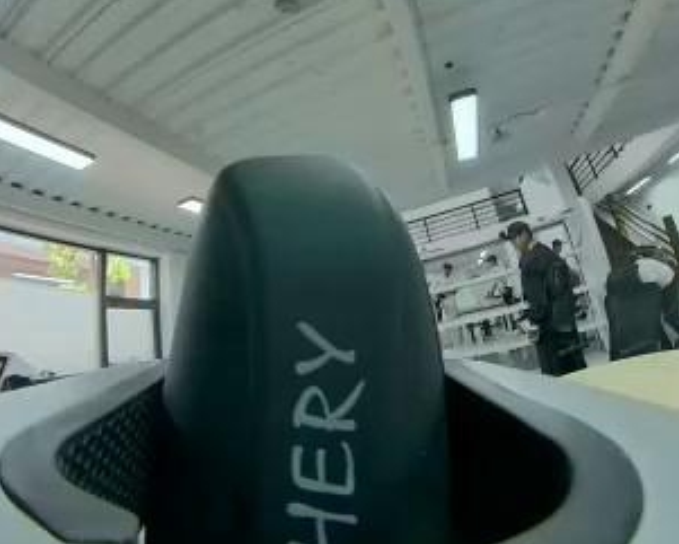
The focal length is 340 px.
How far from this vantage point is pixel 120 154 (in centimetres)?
249.2

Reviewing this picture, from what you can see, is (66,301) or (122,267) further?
(122,267)

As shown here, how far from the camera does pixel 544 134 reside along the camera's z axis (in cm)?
376.3

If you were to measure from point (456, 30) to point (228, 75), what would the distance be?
1.574 metres

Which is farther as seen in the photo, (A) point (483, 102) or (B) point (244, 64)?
(A) point (483, 102)

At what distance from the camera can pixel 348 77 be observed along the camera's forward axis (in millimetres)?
2185

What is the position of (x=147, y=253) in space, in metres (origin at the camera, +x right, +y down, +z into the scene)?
(-2.773, -0.186, 4.511)

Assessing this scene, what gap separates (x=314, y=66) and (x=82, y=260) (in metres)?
3.685

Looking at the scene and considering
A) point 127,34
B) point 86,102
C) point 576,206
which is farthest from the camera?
point 576,206

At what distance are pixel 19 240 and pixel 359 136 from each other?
384.9 centimetres

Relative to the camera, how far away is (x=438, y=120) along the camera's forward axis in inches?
118.41

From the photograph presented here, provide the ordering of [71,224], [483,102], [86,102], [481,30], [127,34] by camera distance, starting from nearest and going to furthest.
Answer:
[127,34] < [86,102] < [481,30] < [483,102] < [71,224]

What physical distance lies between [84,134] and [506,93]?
12.130 ft

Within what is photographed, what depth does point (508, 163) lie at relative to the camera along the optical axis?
425.4 cm

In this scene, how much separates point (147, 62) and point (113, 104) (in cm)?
47.0

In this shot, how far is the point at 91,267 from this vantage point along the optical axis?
12.159 ft

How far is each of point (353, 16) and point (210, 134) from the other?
151.2 centimetres

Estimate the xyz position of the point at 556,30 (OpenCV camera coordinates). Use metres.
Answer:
(1.704, -1.717, 1.962)

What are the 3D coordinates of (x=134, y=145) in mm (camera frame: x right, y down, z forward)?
(-1495, -880, 2090)

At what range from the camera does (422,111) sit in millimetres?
2477

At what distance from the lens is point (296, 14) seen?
153.7 cm

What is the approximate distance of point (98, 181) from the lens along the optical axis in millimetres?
2835

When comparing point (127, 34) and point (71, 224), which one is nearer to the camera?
point (127, 34)
